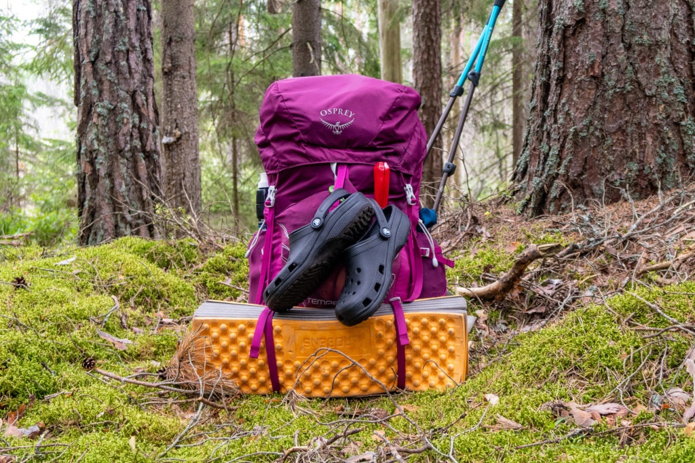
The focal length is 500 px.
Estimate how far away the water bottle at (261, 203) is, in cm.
266.4
